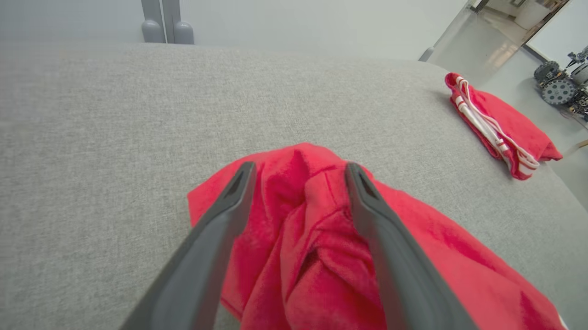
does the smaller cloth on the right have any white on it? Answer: yes, it has white stripes or trim along it.
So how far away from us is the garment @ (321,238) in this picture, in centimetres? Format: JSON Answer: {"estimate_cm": 9.4}
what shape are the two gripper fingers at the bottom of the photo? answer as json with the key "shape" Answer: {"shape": "long and tapered"}
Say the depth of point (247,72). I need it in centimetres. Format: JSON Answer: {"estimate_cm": 25.9}
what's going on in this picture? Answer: a gripper is reaching over a crumpled red cloth on a grey surface, with another red cloth bundled up off to the right.
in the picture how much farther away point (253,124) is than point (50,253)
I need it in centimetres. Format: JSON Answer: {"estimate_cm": 9.3}
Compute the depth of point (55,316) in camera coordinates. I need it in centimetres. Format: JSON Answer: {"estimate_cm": 10.1}
